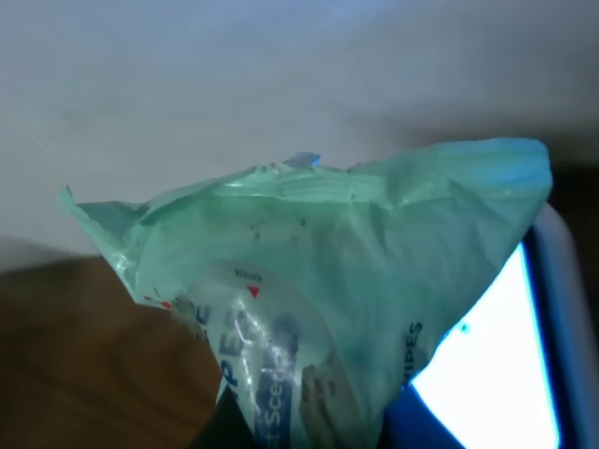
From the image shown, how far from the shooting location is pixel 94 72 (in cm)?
20.7

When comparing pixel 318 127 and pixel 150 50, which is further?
pixel 318 127

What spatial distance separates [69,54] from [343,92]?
136 mm

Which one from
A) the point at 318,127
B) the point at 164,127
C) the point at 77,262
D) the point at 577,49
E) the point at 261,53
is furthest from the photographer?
the point at 77,262

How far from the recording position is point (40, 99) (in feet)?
0.753

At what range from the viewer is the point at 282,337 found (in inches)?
2.74

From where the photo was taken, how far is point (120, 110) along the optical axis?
227mm

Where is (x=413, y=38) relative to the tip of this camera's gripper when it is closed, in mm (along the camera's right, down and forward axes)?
(45, -110, 66)

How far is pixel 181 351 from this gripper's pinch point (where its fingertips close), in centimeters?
23.9

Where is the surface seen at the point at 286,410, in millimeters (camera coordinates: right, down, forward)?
(-2, 28, 61)

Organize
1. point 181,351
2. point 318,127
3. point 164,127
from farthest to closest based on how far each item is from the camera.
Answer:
point 181,351 > point 164,127 > point 318,127

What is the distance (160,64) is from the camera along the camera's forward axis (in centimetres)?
19.5

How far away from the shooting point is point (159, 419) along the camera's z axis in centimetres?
28.8

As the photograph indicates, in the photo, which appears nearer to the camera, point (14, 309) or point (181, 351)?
point (181, 351)

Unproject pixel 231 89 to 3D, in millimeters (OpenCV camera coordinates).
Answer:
(-34, -67, 202)

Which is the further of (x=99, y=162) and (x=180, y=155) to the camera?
(x=99, y=162)

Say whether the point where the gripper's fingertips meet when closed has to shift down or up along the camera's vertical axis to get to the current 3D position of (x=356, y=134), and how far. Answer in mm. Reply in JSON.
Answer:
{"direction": "up", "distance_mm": 82}

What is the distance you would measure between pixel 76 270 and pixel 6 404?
14.7cm

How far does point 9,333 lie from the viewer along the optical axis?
48.0 cm

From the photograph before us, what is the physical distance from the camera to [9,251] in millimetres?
480

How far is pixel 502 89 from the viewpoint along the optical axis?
0.174 meters

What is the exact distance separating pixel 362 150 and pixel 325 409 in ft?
0.572

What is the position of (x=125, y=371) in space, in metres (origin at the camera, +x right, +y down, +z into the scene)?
(-0.142, 0.120, 0.332)

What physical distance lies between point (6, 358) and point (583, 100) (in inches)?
22.50

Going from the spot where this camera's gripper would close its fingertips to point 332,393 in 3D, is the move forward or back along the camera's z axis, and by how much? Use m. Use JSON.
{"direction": "back", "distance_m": 0.029}

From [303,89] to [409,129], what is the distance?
5.7cm

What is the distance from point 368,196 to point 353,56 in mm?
108
